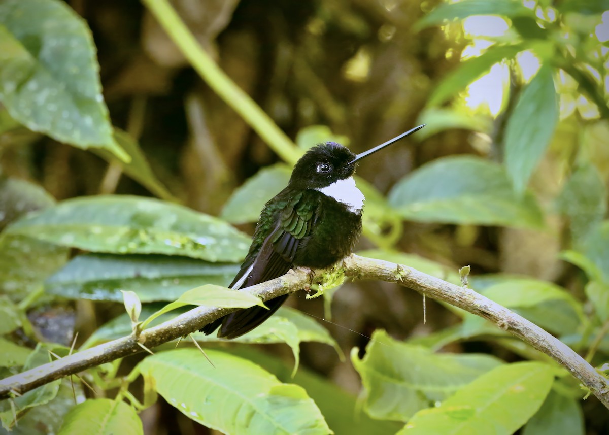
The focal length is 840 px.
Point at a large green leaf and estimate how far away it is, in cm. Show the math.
Pixel: (134, 228)
Endpoints: (9, 226), (249, 239)
Apparent size = √((249 − 9)² + (239 − 226)²) = 240 px
Actual size ≈ 10.6 cm
Depth = focal length × actual size / apparent size = 840 × 10.6 / 240 = 37.1 cm
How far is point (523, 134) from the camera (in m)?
0.393
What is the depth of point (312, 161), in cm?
30.1
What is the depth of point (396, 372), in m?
0.353
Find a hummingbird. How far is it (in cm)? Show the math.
Pixel: (301, 227)
Endpoints: (221, 336), (424, 124)
Apparent size = √((424 − 221)² + (336 − 124)²) = 294 px
Actual size ≈ 10.2 cm
Depth = focal length × actual size / apparent size = 840 × 10.2 / 294 = 29.1 cm
